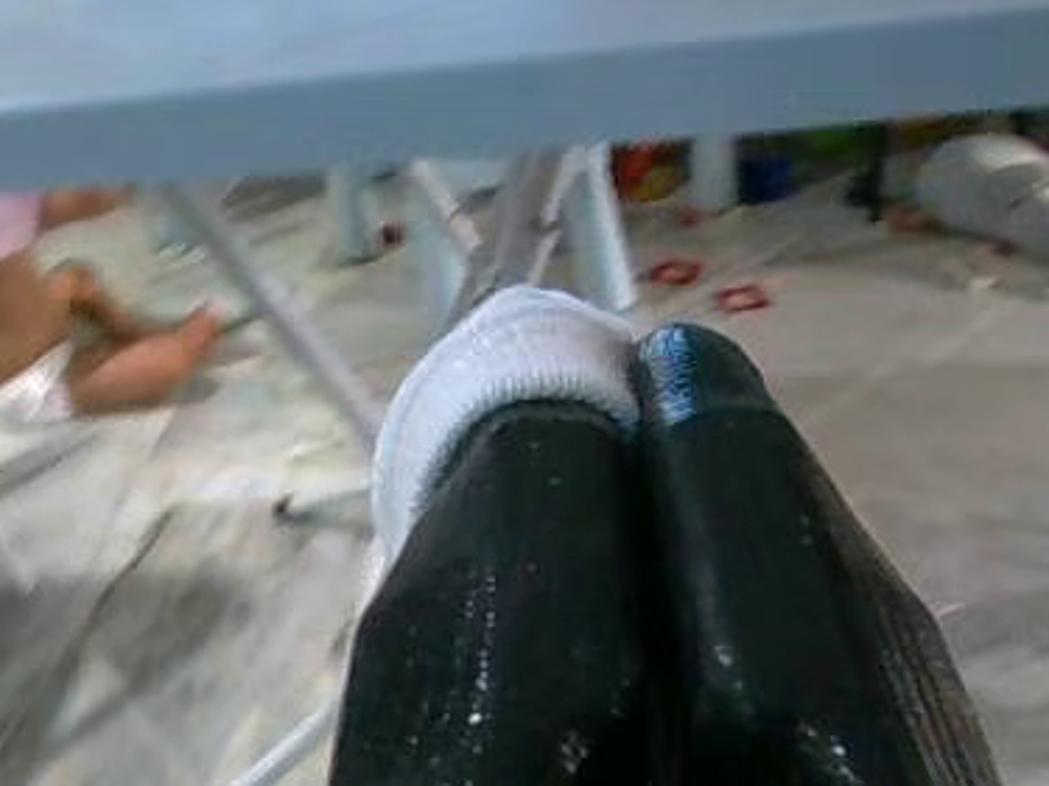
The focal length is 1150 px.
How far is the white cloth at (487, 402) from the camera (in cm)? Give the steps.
Actual size ≈ 2.3 cm
Edges: (375, 464), (627, 326)
Size in pixels = √((627 − 375)² + (464 − 326)²) = 287 px
Distance = focal length × actual size / size in pixels = 1150 × 2.3 / 287 = 9.2 cm
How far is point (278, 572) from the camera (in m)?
1.315
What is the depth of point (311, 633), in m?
1.221
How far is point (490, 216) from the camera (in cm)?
76.6
